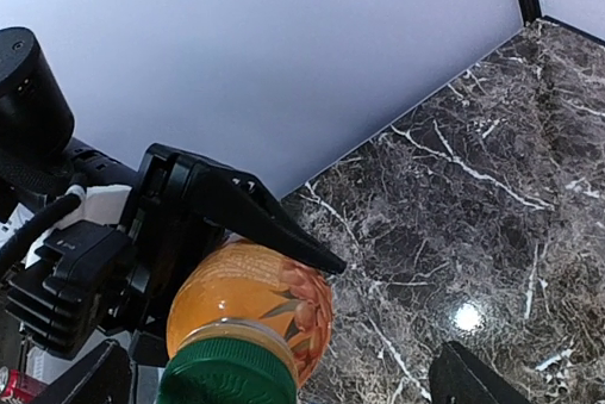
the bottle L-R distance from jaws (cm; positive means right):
-1.0
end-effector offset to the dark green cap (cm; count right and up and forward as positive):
-1.4, -0.8, -0.2
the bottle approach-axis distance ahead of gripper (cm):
3.0
